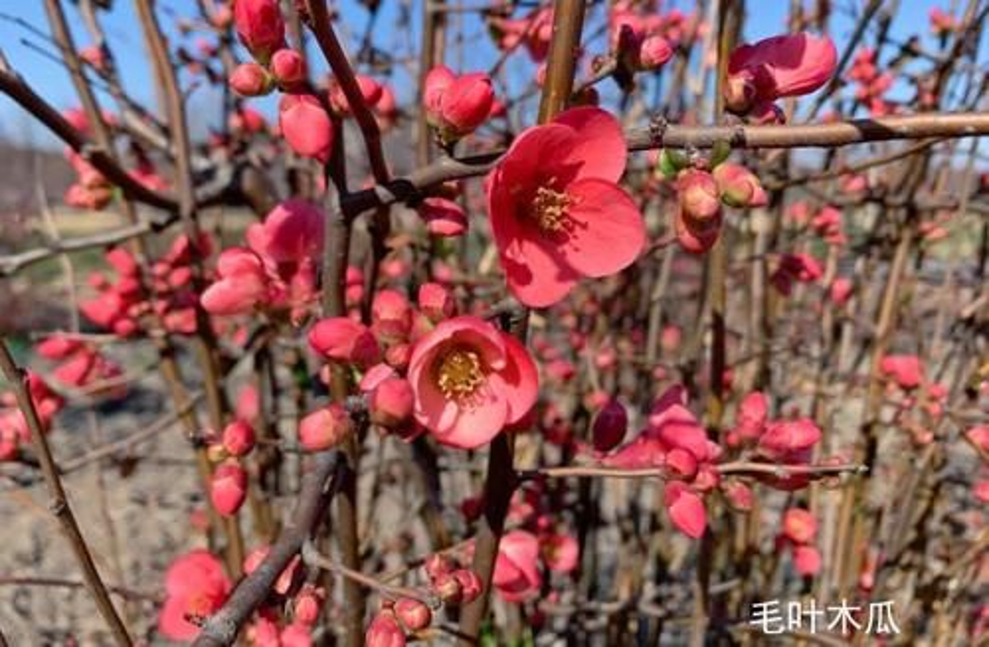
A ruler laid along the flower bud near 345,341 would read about 1.5 centimeters.
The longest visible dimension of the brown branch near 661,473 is 7.3 centimeters.
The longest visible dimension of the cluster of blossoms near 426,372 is 4.5 centimeters.
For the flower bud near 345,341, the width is 0.9 centimeters.
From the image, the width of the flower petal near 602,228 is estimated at 1.9 centimeters.
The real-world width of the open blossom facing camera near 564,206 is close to 4.0 centimeters.
